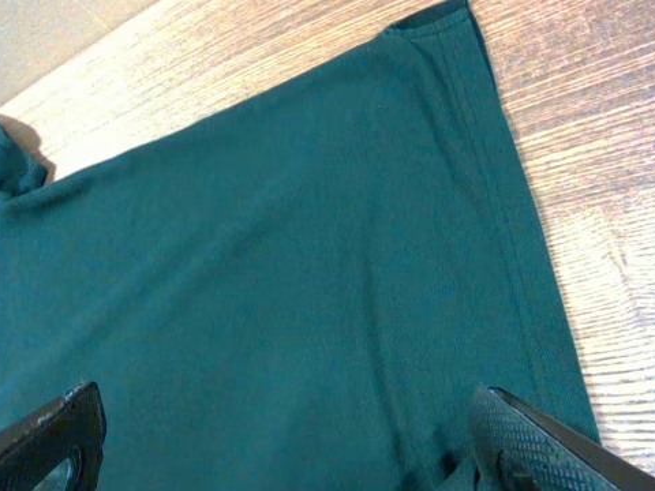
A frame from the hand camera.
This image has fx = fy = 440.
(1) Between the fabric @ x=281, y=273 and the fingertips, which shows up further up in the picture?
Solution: The fabric @ x=281, y=273.
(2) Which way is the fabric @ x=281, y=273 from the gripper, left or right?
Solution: Left.
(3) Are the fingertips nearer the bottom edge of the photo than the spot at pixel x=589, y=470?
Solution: No.
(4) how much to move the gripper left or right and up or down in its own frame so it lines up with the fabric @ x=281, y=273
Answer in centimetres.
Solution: 1.0cm left / 5.4cm down.
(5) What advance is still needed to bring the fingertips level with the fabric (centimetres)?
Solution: Roughly 16.1cm.
